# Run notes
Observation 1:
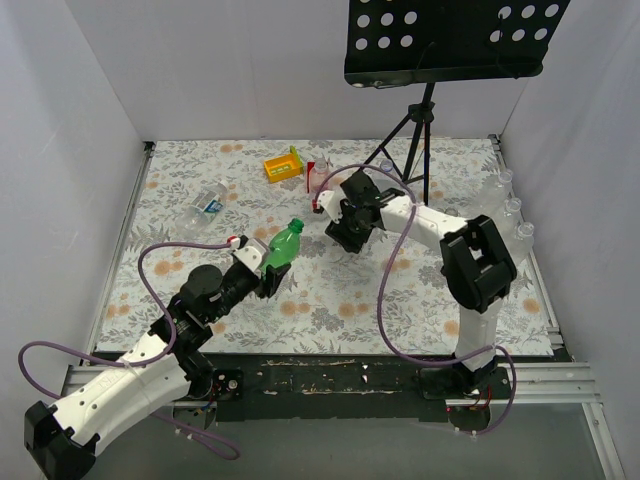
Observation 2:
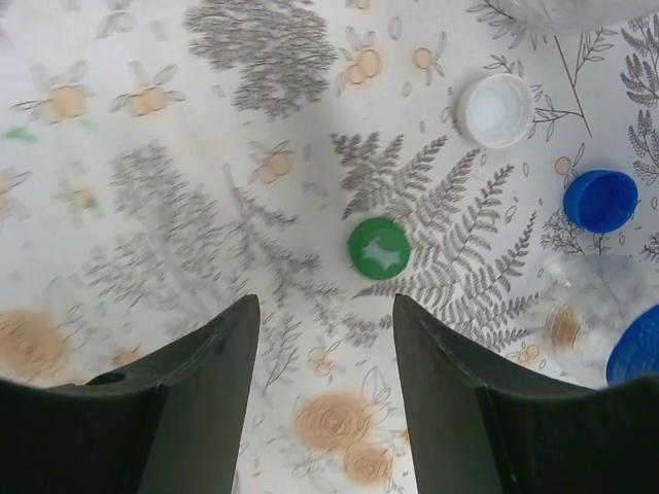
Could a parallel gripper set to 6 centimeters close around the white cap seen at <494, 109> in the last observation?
Yes.

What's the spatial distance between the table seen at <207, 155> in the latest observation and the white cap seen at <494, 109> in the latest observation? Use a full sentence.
The vector from the table seen at <207, 155> in the latest observation to the white cap seen at <494, 109> in the latest observation has a length of 13.3 centimeters.

